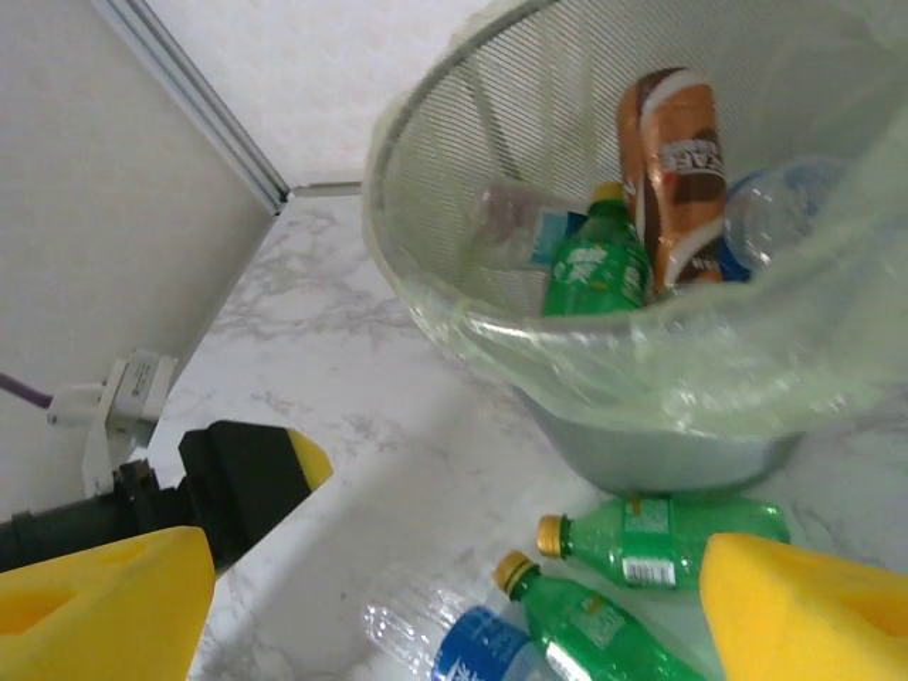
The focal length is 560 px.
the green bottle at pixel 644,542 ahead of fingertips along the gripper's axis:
20.4 cm.
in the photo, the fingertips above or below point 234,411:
Below.
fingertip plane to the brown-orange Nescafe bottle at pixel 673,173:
25.9 cm.
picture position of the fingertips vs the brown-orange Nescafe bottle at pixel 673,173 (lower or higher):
Lower.
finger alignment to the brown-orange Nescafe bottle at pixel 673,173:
Right: 12.1 cm, up: 2.9 cm.
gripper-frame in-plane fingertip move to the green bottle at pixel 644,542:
Right: 12.0 cm, down: 19.3 cm.
